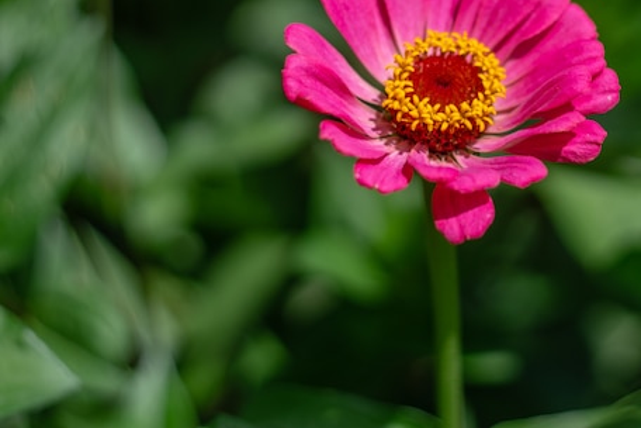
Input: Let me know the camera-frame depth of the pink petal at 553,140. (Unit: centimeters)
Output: Roughly 30.7 cm from the viewpoint.
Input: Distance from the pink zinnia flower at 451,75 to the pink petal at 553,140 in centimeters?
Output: Approximately 3.3 cm.
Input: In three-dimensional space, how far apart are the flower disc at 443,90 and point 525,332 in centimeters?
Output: Looks like 11.3 cm.
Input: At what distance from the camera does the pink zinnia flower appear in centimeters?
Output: Approximately 33.2 cm.
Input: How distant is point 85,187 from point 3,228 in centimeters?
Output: Roughly 7.9 cm in a straight line.
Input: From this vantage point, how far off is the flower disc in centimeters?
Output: It's about 32.9 cm away.
